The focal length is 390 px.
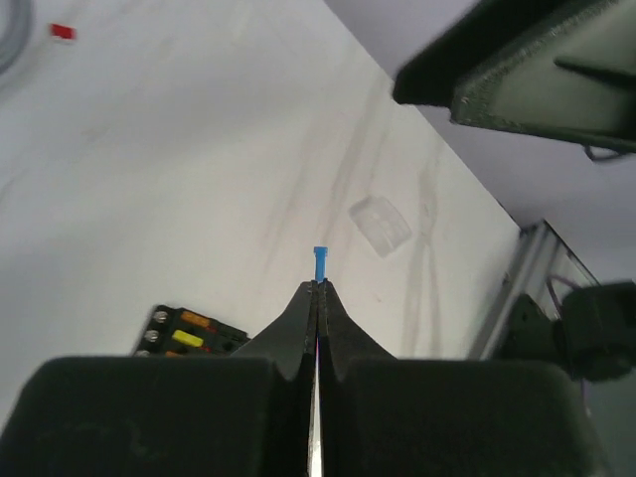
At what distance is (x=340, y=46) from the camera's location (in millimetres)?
610

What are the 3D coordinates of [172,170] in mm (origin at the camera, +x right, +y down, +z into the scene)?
(-133, -64, 353)

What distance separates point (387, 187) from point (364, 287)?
0.523ft

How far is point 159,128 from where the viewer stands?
0.366 metres

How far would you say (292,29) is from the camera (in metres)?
0.562

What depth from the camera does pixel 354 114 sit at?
543 millimetres

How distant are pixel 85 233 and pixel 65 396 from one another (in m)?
0.302

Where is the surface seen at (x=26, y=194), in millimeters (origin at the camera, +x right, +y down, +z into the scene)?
(-214, -34, 282)

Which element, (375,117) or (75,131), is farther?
(375,117)

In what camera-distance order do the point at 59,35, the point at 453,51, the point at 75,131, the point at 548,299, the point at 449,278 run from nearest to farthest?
the point at 453,51
the point at 75,131
the point at 59,35
the point at 449,278
the point at 548,299

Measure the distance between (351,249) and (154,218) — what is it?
201 mm

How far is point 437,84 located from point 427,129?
49.7 cm

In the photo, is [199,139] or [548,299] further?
[548,299]

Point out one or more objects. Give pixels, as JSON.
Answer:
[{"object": "tiny blue fuse", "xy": [319, 263]}]

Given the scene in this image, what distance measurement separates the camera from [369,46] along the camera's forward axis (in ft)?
2.194

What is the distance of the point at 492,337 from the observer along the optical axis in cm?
47.5

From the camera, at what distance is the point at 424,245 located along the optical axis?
1.611 feet

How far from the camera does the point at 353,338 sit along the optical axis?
90 millimetres
